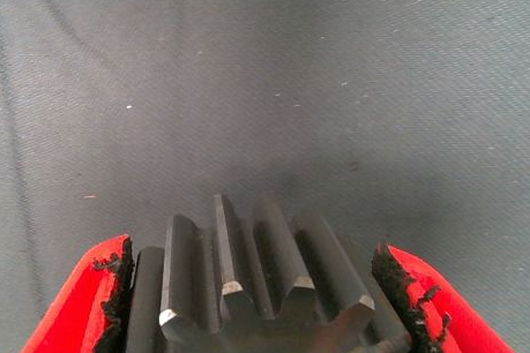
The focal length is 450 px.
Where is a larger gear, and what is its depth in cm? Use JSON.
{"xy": [259, 322], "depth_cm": 6.6}
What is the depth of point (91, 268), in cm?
7.9
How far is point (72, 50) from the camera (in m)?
0.115
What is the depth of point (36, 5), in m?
0.111
